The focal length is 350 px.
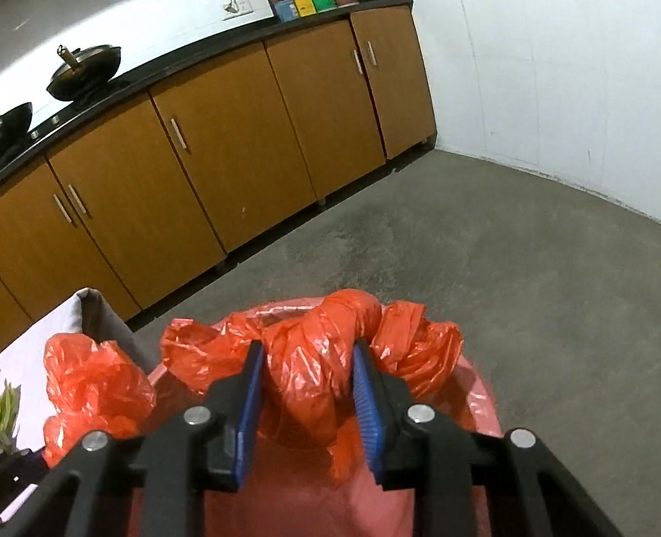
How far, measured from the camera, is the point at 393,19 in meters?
1.137

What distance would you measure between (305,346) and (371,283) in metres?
0.902

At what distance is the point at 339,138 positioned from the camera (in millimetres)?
1259

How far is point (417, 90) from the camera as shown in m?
1.356

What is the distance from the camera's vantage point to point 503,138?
123.5 cm

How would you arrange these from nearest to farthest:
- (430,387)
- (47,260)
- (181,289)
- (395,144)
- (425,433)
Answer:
1. (425,433)
2. (430,387)
3. (47,260)
4. (181,289)
5. (395,144)

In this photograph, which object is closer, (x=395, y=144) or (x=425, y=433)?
(x=425, y=433)

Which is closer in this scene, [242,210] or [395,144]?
[242,210]

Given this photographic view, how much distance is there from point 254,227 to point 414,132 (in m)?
0.842

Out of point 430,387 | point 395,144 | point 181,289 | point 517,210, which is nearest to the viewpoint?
point 430,387

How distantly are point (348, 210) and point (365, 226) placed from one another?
5.80 inches

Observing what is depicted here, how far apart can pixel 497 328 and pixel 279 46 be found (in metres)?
1.079

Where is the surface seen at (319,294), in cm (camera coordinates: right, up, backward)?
(-3.2, -7.7, -102.9)

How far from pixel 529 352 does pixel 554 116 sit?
0.889m

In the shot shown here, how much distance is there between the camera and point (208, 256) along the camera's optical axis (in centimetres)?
116.6

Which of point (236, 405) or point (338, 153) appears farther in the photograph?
point (338, 153)

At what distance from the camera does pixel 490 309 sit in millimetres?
796

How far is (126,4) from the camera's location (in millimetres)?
975

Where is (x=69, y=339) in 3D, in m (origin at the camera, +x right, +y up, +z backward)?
(-0.144, -0.040, -0.147)

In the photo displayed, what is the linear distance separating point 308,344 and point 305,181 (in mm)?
1205

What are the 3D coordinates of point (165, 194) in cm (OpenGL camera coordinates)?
(-52.2, 23.8, -98.7)

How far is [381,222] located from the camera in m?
1.227

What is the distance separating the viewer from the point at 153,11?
106.2 centimetres
